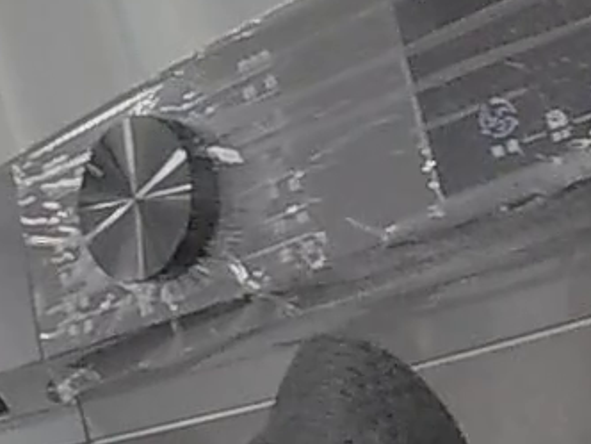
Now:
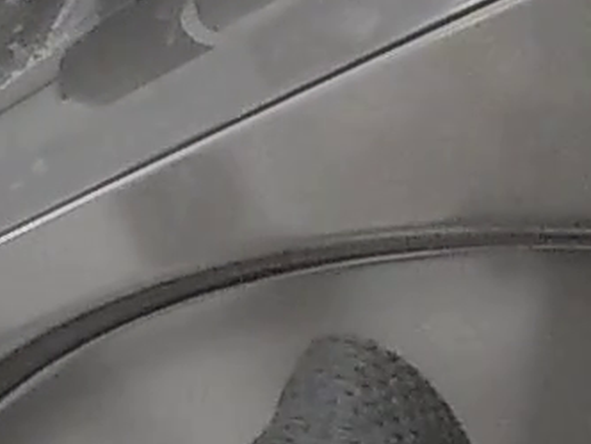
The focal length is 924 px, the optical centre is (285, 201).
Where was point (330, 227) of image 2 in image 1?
out of view
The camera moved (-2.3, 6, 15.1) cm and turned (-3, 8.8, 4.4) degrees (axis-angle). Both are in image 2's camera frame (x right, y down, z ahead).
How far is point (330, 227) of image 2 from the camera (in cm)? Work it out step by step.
Same point in image 1: out of view, so can't triangulate
Estimated depth ≈ 15.2 cm
